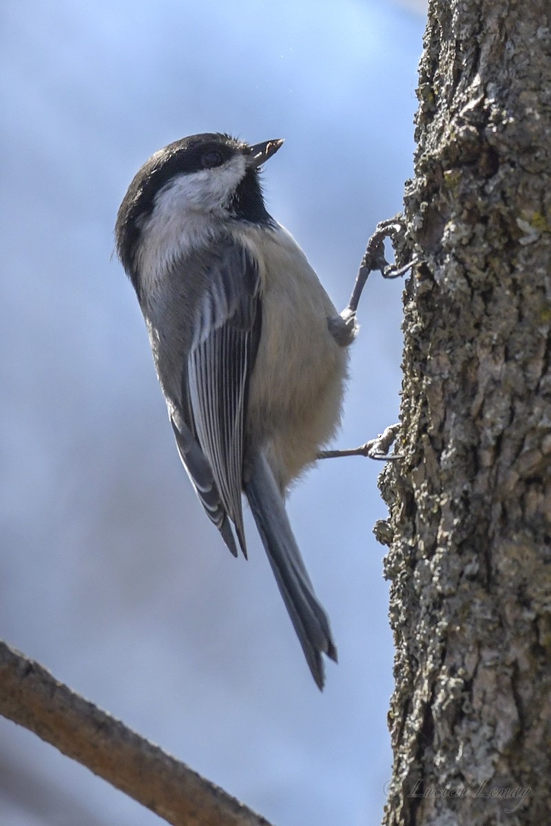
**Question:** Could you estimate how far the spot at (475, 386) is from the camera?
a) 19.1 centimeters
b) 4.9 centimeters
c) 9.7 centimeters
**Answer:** a)

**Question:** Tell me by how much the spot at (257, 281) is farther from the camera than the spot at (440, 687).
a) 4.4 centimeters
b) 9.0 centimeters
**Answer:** b)

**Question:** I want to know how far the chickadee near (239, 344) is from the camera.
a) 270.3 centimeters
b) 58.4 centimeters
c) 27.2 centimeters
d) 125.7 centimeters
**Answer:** c)

